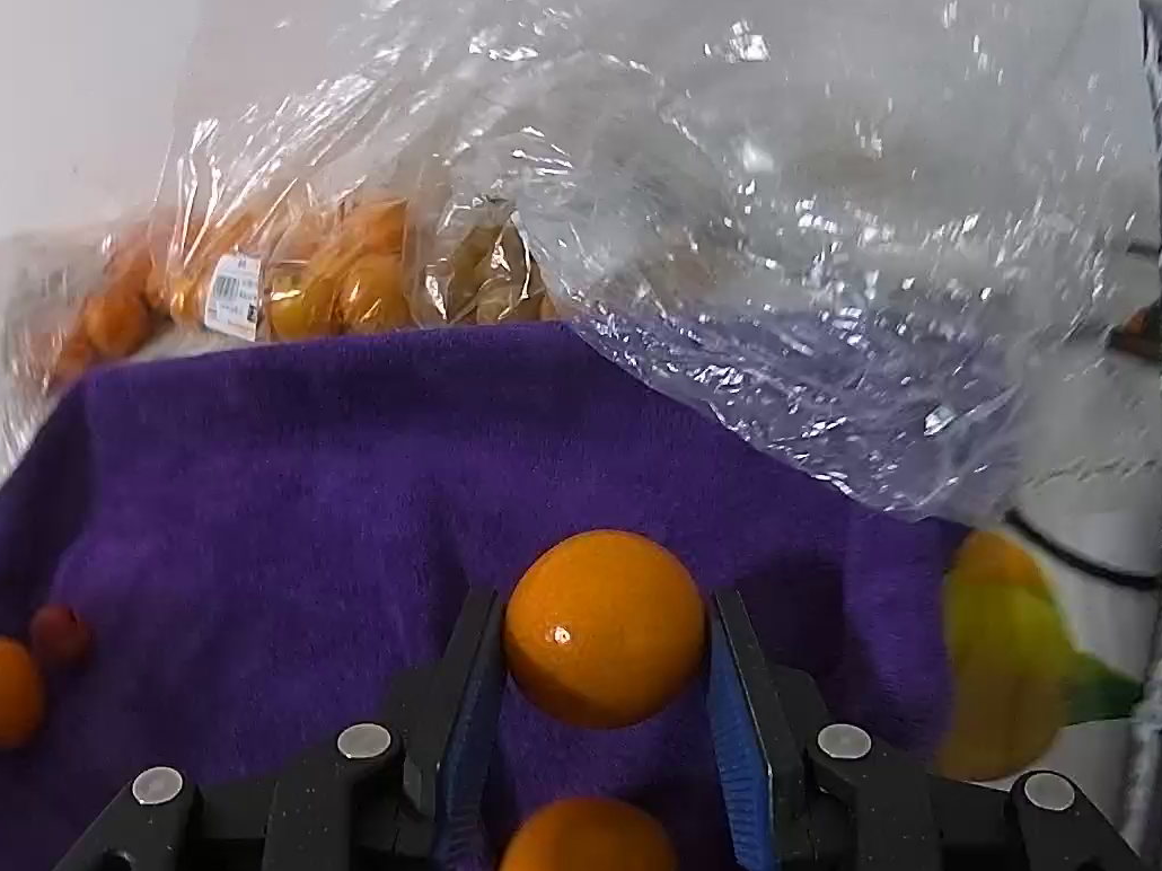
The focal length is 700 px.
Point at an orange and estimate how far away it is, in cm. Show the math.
Position in the image: (605, 619)
Edges: (529, 698), (677, 561)
Apparent span = √((677 − 529)² + (698 − 561)²) = 202 px
Physical span ≈ 3.3 cm
Depth = focal length × physical span / apparent span = 700 × 3.3 / 202 = 11.4 cm
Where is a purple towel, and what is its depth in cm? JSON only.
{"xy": [273, 528], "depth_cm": 21.2}
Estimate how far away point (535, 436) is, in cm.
20.1
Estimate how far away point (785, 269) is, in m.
0.17
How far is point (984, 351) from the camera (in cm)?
13.7
